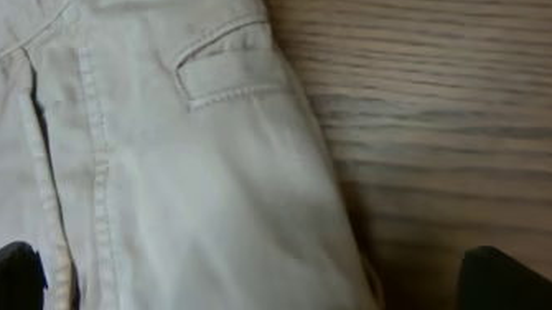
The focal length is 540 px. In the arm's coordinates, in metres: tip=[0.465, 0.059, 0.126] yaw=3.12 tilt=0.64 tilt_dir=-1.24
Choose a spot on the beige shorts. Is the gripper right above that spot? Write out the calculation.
Beige shorts: at (68, 114)
Going straight down, the gripper lands at: (308, 228)
Offset right in the picture: about -0.103 m
Offset up in the picture: about 0.039 m
Picture right, in the arm's axes = (cos(yaw), sin(yaw)) = (cos(3.12), sin(3.12)) = (-1.000, 0.022)
Picture up, in the arm's axes = (-sin(yaw), cos(yaw)) = (-0.022, -1.000)
Move = offset right * picture right + offset up * picture up = -0.103 * (-1.000, 0.022) + 0.039 * (-0.022, -1.000) = (0.102, -0.041) m
New position = tip + move = (0.465, 0.059) + (0.102, -0.041) = (0.567, 0.018) m
Length of the move = sqrt(0.102^2 + (-0.041)^2) = 0.110 m
Lined up (within 0.02 m)? 0.110 >= 0.02, so no
